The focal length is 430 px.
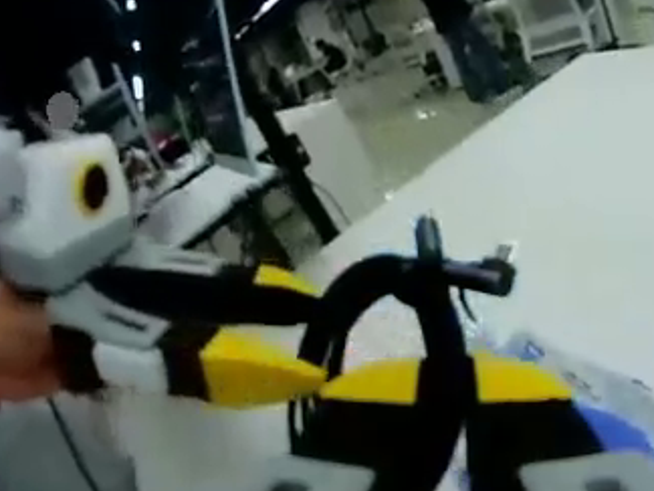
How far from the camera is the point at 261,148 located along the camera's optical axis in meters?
0.72

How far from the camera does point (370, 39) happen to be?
16.767 feet

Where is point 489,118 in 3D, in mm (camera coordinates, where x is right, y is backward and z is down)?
(1221, -2947, -963)

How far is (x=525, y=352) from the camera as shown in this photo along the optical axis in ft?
0.88

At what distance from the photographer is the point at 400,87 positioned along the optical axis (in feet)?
15.72

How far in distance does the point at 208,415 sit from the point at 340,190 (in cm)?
167.7

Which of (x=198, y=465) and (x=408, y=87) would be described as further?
(x=408, y=87)

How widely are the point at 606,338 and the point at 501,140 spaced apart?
46.7 cm

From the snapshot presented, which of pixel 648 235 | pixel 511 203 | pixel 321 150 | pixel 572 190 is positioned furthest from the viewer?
pixel 321 150

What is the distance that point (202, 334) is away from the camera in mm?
168

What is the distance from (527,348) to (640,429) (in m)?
0.10

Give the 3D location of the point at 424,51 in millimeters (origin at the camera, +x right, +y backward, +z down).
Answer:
(1028, -4269, -2149)

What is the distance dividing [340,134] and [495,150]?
4.709 ft

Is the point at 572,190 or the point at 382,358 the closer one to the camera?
the point at 382,358

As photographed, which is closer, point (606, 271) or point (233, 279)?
point (233, 279)

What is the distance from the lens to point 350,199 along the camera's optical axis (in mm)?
2081

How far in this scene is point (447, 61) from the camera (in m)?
3.95

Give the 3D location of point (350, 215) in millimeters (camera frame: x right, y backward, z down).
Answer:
(115, -2097, -149)

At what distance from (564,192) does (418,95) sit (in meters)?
4.53

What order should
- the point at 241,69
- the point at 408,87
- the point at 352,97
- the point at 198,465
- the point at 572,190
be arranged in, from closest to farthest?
the point at 198,465 < the point at 572,190 < the point at 241,69 < the point at 408,87 < the point at 352,97

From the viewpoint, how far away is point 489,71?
3.22 meters

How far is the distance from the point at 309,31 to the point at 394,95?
63.41 inches

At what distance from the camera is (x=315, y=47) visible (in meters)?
5.33
